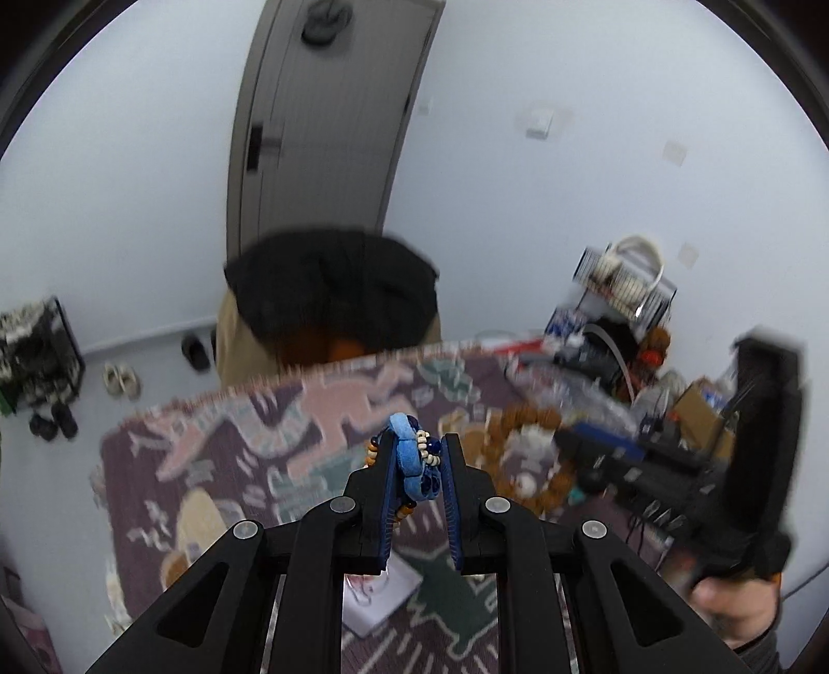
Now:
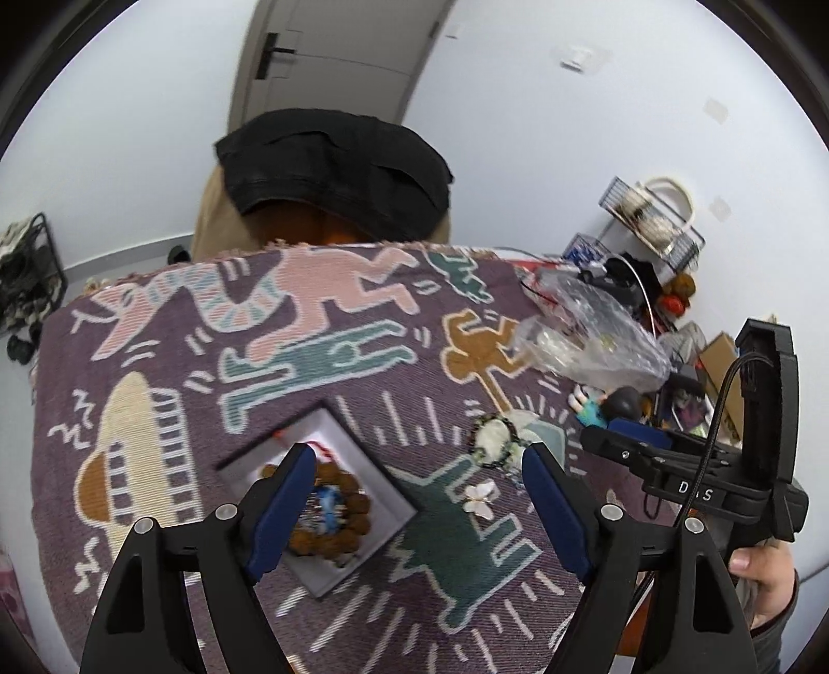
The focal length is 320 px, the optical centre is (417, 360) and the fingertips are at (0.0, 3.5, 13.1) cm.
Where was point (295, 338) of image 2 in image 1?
[322, 455]
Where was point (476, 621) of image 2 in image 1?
[476, 650]
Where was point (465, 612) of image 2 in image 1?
[467, 644]
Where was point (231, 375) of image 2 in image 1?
[278, 490]
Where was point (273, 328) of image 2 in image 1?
[305, 449]
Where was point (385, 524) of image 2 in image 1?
[404, 588]
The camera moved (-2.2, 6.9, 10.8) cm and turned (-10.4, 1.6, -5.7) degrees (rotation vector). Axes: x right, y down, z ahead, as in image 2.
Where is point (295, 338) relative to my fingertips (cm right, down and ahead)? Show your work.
Same point in image 1: (322, 455)
Lens distortion: too large to triangulate
Depth by eye ~ 33.2 cm
Right of the camera ~ -13.4 cm
Down from the camera ~ -2.4 cm
Offset = (right, down, depth) - fingertips = (-13.4, -2.4, 33.2) - (0.0, 3.5, 13.1) = (-13.4, -5.9, 20.1) cm
Between the fingers? no
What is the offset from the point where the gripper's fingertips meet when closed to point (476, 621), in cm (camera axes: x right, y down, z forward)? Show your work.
Same point in image 1: (476, 650)
Lens distortion: too large to triangulate
Depth by eye ~ 20.4 cm
Right of the camera ~ 5.1 cm
Down from the camera ~ 22.6 cm
Offset = (right, down, depth) - fingertips = (5.1, 22.6, 20.4) - (0.0, 3.5, 13.1) = (5.1, 19.1, 7.3) cm
Between the fingers? no
